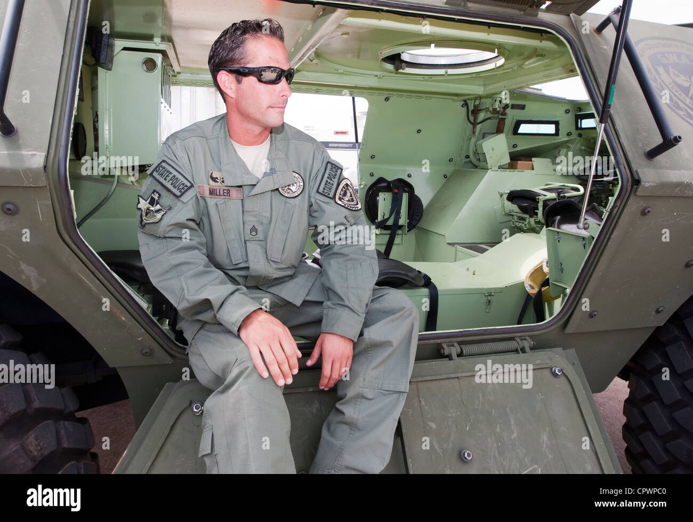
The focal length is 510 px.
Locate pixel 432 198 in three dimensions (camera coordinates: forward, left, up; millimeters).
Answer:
(4188, -705, 519)

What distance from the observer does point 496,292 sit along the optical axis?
2.53m

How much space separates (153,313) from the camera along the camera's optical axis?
2.06 metres

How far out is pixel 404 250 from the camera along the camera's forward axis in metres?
4.19

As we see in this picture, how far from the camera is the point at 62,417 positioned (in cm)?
154

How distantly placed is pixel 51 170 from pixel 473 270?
211 centimetres

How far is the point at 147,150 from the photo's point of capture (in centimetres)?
204

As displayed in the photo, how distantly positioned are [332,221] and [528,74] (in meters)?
1.88

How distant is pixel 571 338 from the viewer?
196 centimetres

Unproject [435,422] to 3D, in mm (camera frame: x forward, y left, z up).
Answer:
(1683, -294, -533)

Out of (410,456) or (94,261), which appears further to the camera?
(410,456)

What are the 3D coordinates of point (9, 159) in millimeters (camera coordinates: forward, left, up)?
(1214, 804, 243)

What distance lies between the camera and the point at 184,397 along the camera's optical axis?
1.58 m

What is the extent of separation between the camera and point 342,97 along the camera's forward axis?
3.68m

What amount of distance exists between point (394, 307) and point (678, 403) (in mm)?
1172

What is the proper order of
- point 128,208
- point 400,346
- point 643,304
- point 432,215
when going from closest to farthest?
1. point 400,346
2. point 643,304
3. point 128,208
4. point 432,215

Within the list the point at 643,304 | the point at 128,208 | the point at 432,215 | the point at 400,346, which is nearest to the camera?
the point at 400,346

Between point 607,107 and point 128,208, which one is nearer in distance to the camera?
point 607,107

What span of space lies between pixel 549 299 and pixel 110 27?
2.29 metres

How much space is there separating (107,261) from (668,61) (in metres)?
2.21

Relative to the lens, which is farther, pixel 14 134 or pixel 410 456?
pixel 410 456

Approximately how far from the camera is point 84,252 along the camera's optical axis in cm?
134

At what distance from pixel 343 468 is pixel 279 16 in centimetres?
148
